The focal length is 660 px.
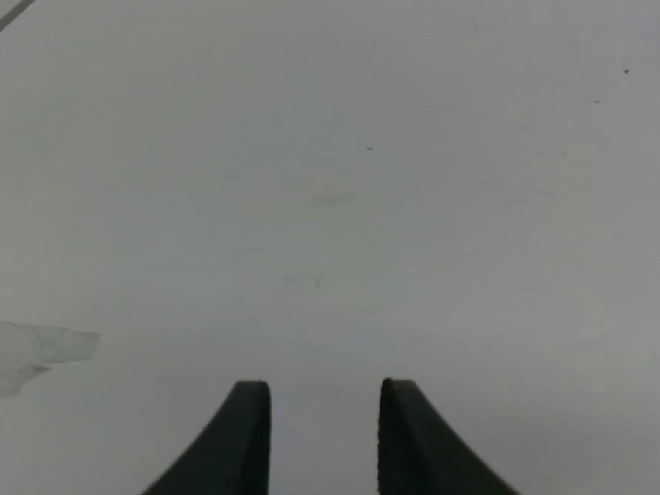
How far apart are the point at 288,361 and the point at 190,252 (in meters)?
0.077

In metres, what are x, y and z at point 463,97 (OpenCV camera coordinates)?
(0.080, -0.090, 0.405)

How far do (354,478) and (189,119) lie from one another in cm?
23.7

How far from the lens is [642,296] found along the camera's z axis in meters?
0.290

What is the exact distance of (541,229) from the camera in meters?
0.320

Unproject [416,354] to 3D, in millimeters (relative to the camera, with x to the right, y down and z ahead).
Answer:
(34, 42, 264)

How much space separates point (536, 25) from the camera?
47.5 centimetres

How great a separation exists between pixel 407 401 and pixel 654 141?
1.068 feet

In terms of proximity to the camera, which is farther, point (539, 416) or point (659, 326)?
point (659, 326)

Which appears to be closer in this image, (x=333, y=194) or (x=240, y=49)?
(x=333, y=194)

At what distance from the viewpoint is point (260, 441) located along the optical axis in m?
0.099

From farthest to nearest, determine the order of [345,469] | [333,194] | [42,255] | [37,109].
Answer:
[37,109] → [333,194] → [42,255] → [345,469]

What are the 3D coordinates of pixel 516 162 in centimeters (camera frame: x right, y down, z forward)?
(9.8, -4.5, 35.8)

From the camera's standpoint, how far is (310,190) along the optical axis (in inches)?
13.29

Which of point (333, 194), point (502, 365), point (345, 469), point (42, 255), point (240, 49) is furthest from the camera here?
point (240, 49)

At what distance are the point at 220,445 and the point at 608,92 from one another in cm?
38.8

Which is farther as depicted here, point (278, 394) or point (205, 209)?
point (205, 209)

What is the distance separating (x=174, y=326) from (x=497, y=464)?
0.442ft

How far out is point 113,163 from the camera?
13.80 inches

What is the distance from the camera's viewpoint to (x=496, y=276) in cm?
29.6

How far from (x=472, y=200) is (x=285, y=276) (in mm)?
106

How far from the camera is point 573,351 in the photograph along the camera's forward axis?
0.876 feet

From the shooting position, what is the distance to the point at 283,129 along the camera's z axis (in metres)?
0.377
